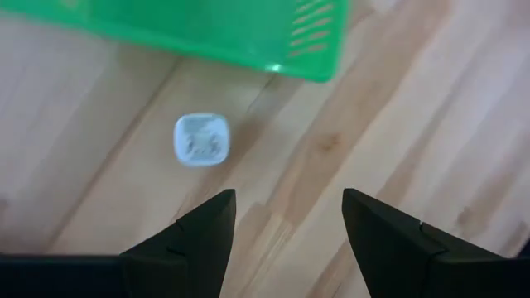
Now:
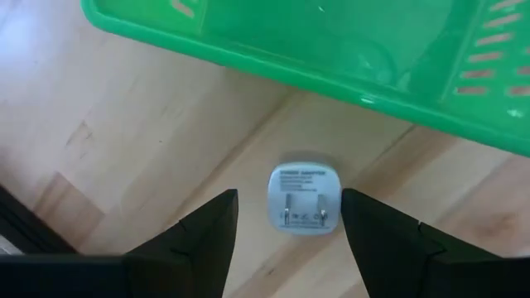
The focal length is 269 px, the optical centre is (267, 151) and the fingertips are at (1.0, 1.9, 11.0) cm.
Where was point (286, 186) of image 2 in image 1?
[188, 131]
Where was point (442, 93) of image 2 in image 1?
[283, 57]
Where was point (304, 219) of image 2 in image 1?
[204, 153]
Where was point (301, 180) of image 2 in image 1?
[198, 126]
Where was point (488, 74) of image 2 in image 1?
[300, 41]
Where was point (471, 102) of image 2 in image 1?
[295, 59]
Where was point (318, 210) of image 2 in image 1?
[213, 145]
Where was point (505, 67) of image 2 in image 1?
[306, 36]
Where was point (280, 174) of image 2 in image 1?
[183, 122]
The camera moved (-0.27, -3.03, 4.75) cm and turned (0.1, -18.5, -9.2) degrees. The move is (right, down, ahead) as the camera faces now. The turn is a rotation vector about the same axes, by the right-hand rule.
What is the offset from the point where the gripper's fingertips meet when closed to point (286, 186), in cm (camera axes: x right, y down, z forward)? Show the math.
In image 1: (188, 131)
Lens distortion: small
With the camera's turn undone = (188, 131) rotated by (-0.1, 18.5, 9.2) degrees = (281, 127)
Parallax in y = 127 - 186 = -59 px
Pixels from centre = 127 - 151 = -24 px
Depth = (focal length * move down - pixels from centre * move ahead) / parallax = (269 * (-3.03) - (-24) * 4.75) / (-59) = (-815.07 - (-114)) / (-59) = -701.07 / (-59) = 11.9 cm
Right of the camera = (x - centre x) * depth / focal length = (286 - 267) * 11.9 / 269 = 0.8 cm
Down from the camera = (y - centre y) * depth / focal length = (186 - 151) * 11.9 / 269 = 1.5 cm
From the fingertips = (right, down, depth) - fingertips = (0.8, 1.5, 11.9) - (1.0, 1.9, 11.0) = (-0.2, -0.4, 0.9) cm
Is that point where the fingertips would close? maybe
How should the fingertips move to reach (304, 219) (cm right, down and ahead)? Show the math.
In image 1: (204, 153)
Lens distortion: small
With the camera's turn undone = (204, 153) rotated by (-0.1, 18.5, 9.2) degrees = (292, 150)
Parallax in y = 150 - 219 = -69 px
Pixels from centre = 150 - 151 = -1 px
Depth = (focal length * move down - pixels from centre * move ahead) / parallax = (269 * (-3.03) - (-1) * 4.75) / (-69) = (-815.07 - (-4.75)) / (-69) = -810.32 / (-69) = 11.7 cm
Right of the camera = (x - centre x) * depth / focal length = (304 - 267) * 11.7 / 269 = 1.6 cm
Down from the camera = (y - centre y) * depth / focal length = (219 - 151) * 11.7 / 269 = 3.0 cm
From the fingertips = (right, down, depth) - fingertips = (1.6, 3.0, 11.7) - (1.0, 1.9, 11.0) = (0.6, 1.1, 0.7) cm
Is that point where the fingertips would close? maybe
